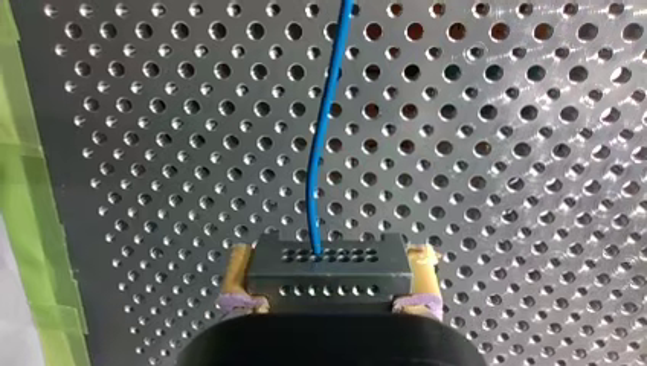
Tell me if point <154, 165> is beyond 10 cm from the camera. yes
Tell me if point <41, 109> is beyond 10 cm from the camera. yes
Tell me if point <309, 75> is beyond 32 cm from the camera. no
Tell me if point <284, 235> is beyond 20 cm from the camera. yes
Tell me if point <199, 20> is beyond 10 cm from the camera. yes
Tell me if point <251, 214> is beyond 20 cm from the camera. yes
